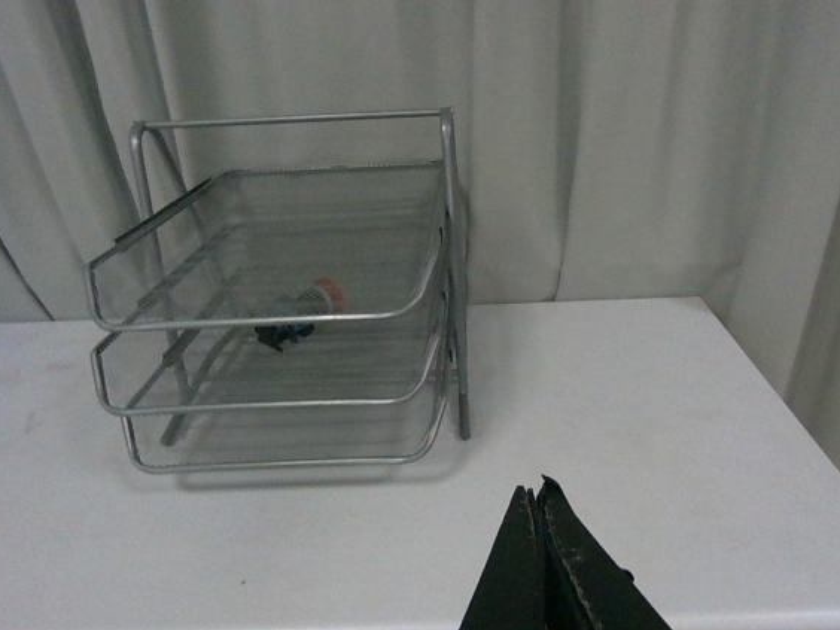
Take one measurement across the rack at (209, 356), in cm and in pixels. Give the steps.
Actual size ≈ 30.1 cm
Edges: (89, 301), (466, 284)
Size in pixels = √((466 − 89)² + (301 − 284)²) = 377 px
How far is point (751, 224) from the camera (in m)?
0.678
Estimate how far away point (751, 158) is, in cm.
64.1
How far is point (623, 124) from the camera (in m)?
0.617
